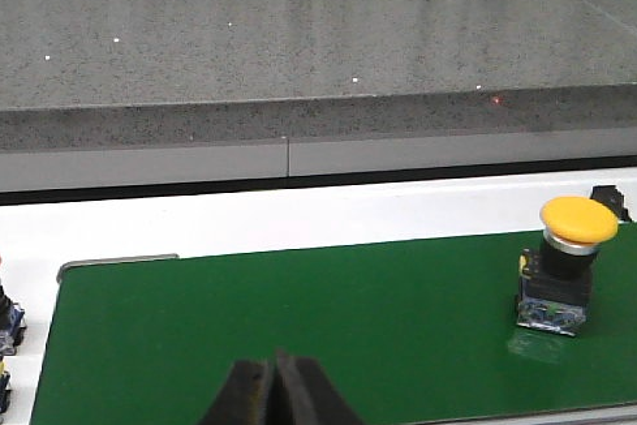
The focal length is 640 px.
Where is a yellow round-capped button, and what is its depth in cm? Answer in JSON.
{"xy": [573, 218], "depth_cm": 35.1}
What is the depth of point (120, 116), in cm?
55.6
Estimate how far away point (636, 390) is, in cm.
34.0
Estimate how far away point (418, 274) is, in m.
0.417
